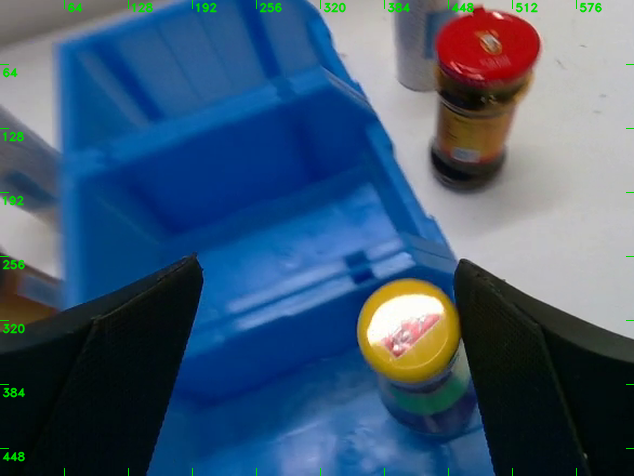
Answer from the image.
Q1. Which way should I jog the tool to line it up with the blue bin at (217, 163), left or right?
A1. left

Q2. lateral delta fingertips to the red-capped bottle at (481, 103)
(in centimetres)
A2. 9.5 to the right

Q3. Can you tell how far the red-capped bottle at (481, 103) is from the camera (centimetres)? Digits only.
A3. 28.0

